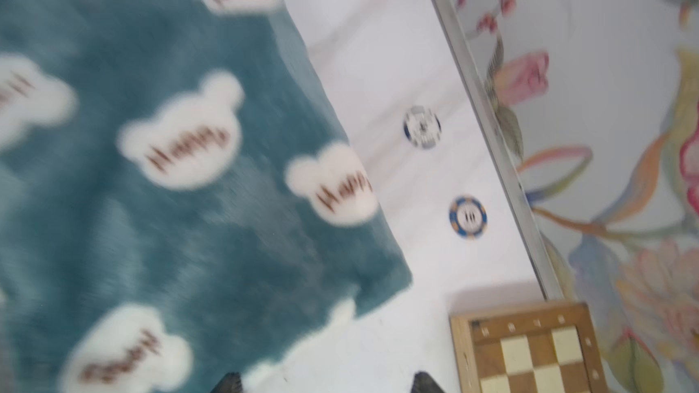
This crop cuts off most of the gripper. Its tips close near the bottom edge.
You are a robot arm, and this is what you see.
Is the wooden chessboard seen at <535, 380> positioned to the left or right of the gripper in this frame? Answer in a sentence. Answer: With respect to the fingers, the wooden chessboard seen at <535, 380> is located on the right.
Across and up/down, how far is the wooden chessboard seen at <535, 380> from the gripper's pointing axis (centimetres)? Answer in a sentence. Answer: To line the gripper up with the wooden chessboard seen at <535, 380> in its own frame, it should move 18 cm to the right and 12 cm down.
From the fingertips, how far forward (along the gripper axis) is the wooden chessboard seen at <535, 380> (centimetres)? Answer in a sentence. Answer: In the pointing direction, the distance still to close between the jaws and the wooden chessboard seen at <535, 380> is 9 cm.
